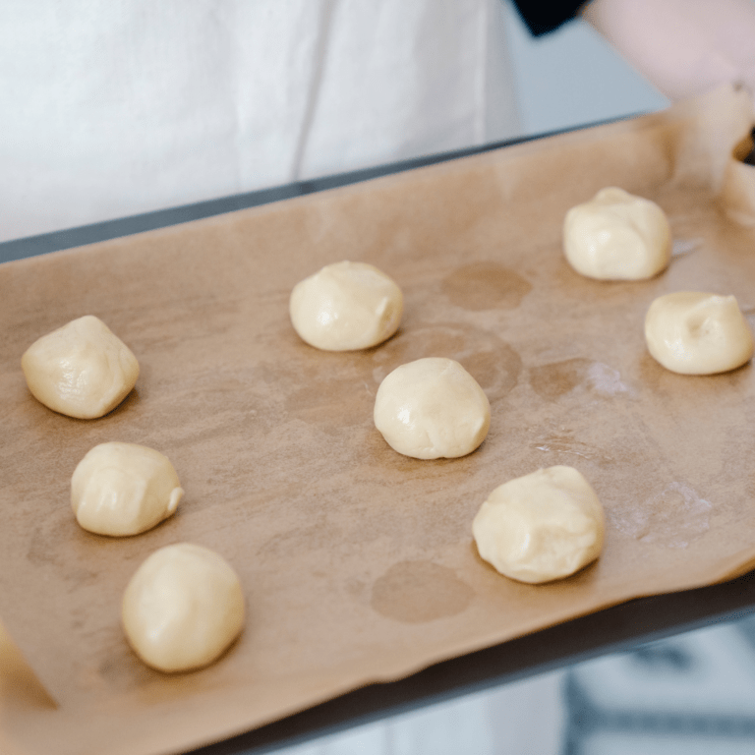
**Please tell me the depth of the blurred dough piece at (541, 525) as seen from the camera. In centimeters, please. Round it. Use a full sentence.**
Seen from the camera, the blurred dough piece at (541, 525) lies at a depth of 60 centimeters.

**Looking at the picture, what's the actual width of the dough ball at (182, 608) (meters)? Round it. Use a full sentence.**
A gripper closing on the dough ball at (182, 608) needs an opening of about 0.06 meters.

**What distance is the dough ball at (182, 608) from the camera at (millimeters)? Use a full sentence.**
The camera is separated from the dough ball at (182, 608) by 560 millimeters.

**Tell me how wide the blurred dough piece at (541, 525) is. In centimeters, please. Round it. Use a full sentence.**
For the blurred dough piece at (541, 525), the width is 6 centimeters.

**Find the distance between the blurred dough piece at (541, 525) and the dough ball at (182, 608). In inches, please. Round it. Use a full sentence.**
The dough ball at (182, 608) lies at a distance from the blurred dough piece at (541, 525) of about 7 inches.

